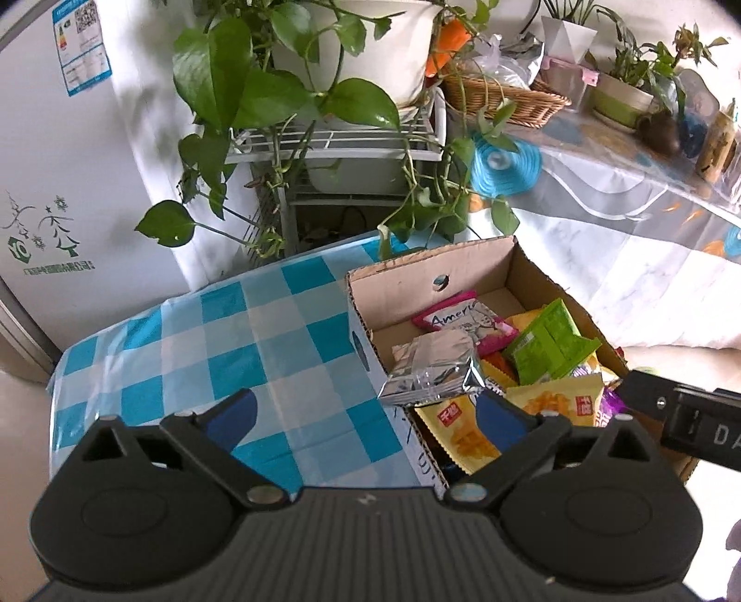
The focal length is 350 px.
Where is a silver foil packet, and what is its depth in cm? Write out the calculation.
Position in the image: (436, 368)
Edges: (387, 379), (477, 357)
Apparent size = sqrt((477 - 387)**2 + (379 - 357)**2) = 93 px
True size ~ 6.0 cm
Distance from the camera = focal length * true size / apparent size = 350 * 6.0 / 93 = 22.6 cm
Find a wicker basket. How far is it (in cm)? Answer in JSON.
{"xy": [538, 103], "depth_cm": 36.1}
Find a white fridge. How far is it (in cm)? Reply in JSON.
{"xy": [93, 143], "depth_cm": 23.0}
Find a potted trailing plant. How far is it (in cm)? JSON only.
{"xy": [227, 76], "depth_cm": 18.0}
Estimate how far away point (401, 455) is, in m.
0.259
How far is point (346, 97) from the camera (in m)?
0.240
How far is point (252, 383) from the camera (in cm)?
30.9
